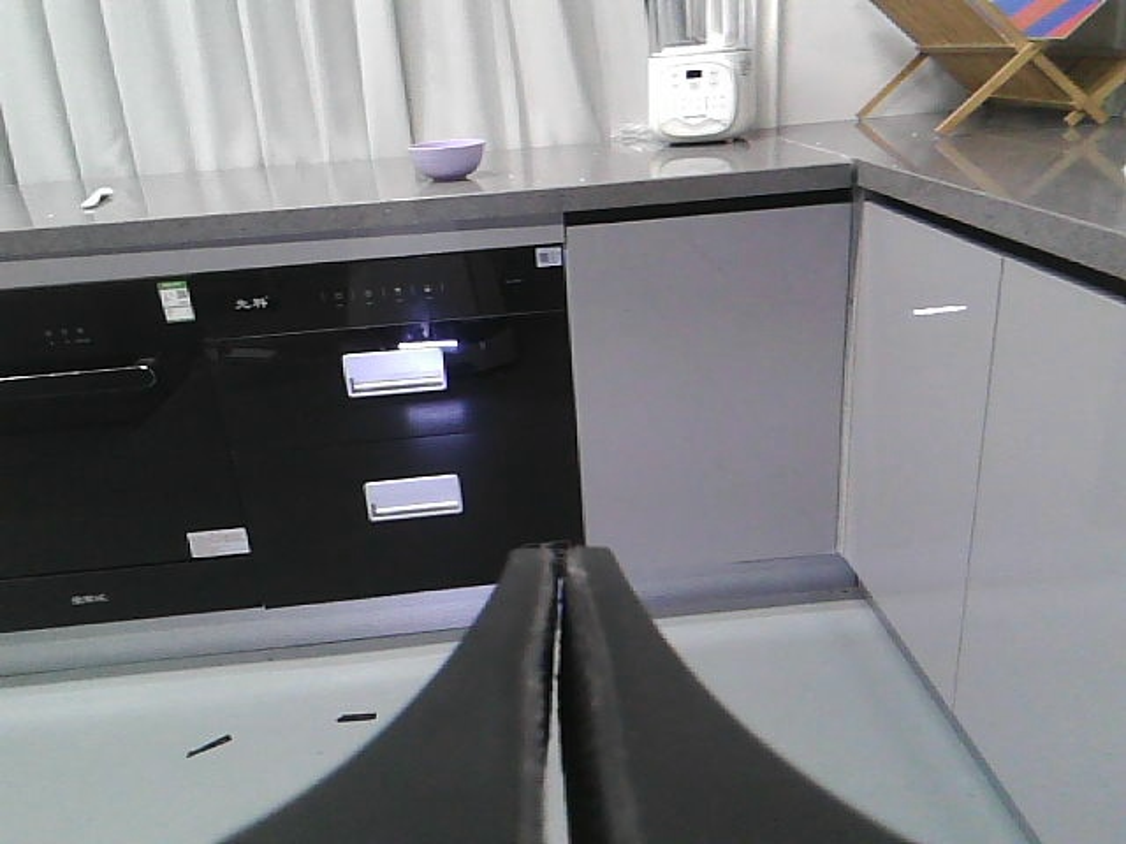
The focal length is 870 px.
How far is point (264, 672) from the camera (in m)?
1.604
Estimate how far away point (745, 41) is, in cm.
165.1
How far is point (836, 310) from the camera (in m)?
1.439
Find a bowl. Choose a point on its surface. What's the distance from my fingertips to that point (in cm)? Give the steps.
Where the fingertips would meet: pixel (561, 613), depth ≈ 12.0 cm
Bowl: pixel (451, 159), depth ≈ 143.5 cm
Ahead = object depth − fingertip depth = 143.5 − 12.0 = 131.5 cm
Right of the fingertips ≈ -18.0 cm
Down from the fingertips ≈ -41.8 cm
Distance = √(ahead² + right² + down²) = √(131.5² + (-18.0)² + (-41.8)²) = 139.2 cm
